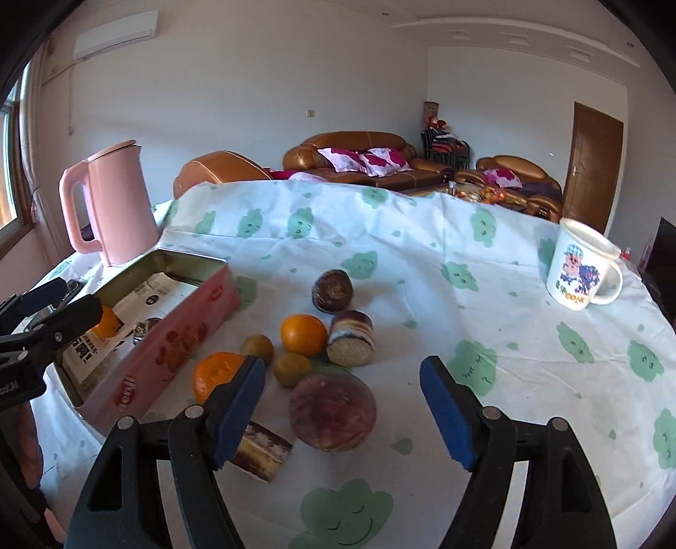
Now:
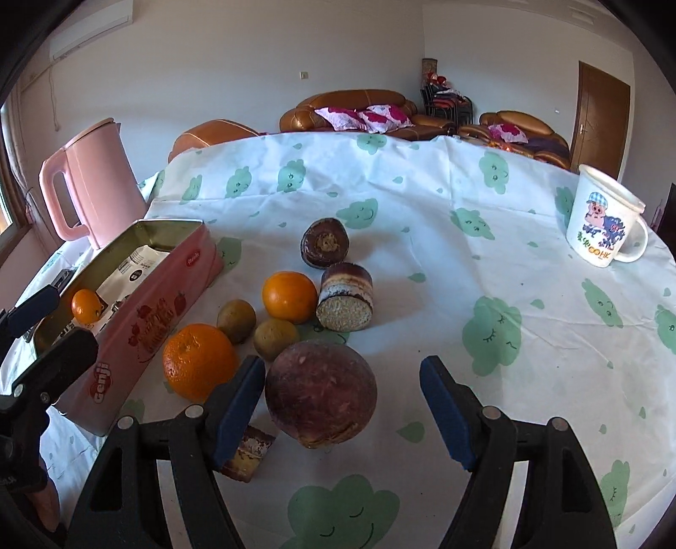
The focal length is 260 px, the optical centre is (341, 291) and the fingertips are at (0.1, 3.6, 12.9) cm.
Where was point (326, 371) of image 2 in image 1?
[341, 393]
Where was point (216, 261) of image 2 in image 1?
[234, 298]
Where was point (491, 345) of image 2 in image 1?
[468, 380]
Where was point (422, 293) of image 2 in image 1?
[413, 337]
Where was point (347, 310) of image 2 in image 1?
[353, 349]
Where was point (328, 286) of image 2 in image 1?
[338, 329]
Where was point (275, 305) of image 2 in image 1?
[293, 341]
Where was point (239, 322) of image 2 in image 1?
[260, 353]
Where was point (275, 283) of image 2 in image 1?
[293, 323]
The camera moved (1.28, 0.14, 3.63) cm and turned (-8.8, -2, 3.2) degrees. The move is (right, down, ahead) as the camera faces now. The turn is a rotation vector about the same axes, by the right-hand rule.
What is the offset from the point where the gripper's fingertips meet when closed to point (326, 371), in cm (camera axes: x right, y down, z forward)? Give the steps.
Match in image 1: (341, 393)
Lens distortion: small
Without the rotation = (341, 393) rotated by (8.8, 2, -3.2) degrees = (354, 349)
Parallax in x = 354 - 326 = 28 px
Pixels from centre = 354 - 341 = 13 px
Depth = (focal length * move right - pixels from centre * move ahead) / parallax = (260 * 1.28 - 13 * 3.63) / 28 = (332.8 - 47.19) / 28 = 285.61 / 28 = 10.2 cm
Right of the camera ≈ -0.6 cm
Down from the camera ≈ 3.3 cm
From the fingertips = (right, down, depth) - fingertips = (-0.6, 3.3, 10.2) - (0.1, 3.6, 12.9) = (-0.7, -0.3, -2.7) cm
Would closing now pinch that exact spot? maybe
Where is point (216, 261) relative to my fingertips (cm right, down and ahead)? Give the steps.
Match in image 1: (234, 298)
Lens distortion: too large to triangulate
Depth ≈ 21.1 cm
Right of the camera ≈ -11.1 cm
Down from the camera ≈ -2.6 cm
From the fingertips = (right, down, depth) - fingertips = (-11.1, -2.6, 21.1) - (0.1, 3.6, 12.9) = (-11.2, -6.2, 8.2) cm
Would closing now pinch that exact spot? no
